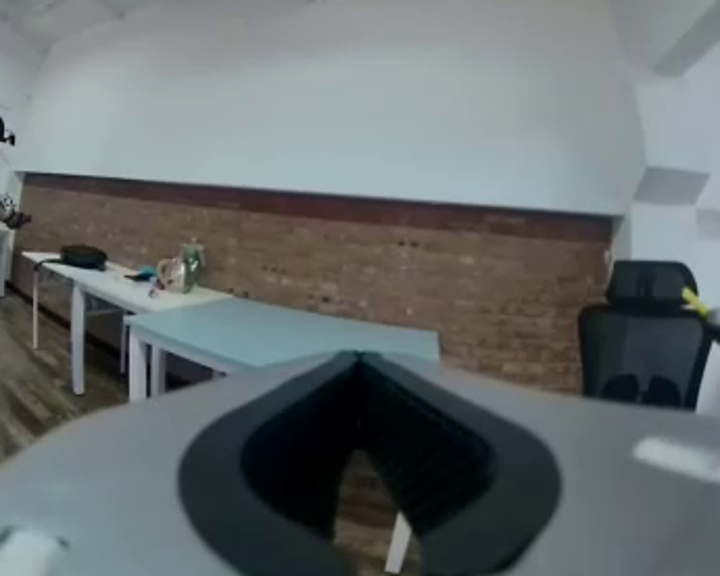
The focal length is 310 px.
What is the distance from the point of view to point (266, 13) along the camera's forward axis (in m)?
1.543

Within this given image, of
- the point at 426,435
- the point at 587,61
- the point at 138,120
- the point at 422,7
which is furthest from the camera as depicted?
the point at 138,120

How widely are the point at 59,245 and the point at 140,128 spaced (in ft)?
5.014

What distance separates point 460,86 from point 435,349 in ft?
4.280

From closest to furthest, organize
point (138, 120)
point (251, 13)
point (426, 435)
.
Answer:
1. point (426, 435)
2. point (251, 13)
3. point (138, 120)

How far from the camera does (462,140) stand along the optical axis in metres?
1.410

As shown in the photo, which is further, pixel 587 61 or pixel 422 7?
pixel 422 7

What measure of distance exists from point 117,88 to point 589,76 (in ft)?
11.116

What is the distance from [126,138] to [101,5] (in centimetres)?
161.5

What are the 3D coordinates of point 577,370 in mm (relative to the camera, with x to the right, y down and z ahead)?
(1137, 488, 1547)

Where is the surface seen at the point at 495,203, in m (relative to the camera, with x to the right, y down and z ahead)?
(0.655, -0.382, 1.416)

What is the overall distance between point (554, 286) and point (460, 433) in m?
1.753

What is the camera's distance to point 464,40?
1.334 metres

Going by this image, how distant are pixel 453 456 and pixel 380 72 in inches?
71.78

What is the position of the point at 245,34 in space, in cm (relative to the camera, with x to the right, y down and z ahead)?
(-78.1, -164.9, 158.8)

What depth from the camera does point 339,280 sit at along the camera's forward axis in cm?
174.8

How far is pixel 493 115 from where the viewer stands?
1361 millimetres

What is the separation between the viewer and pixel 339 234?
1.724 m

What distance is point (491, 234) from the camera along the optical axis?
156.6 cm

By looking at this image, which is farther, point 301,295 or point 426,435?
point 301,295

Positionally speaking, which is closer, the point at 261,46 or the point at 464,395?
the point at 464,395

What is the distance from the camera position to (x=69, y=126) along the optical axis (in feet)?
6.644

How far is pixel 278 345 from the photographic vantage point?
1.225 metres
